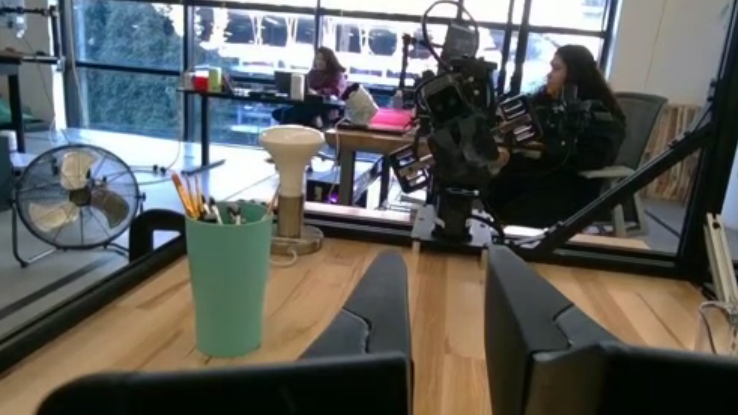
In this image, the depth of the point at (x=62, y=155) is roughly 2.64 m.
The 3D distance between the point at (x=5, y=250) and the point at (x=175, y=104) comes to 2.27 m.
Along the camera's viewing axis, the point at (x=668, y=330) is 0.57 m out.
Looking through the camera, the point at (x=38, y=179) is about 2.59 m away.
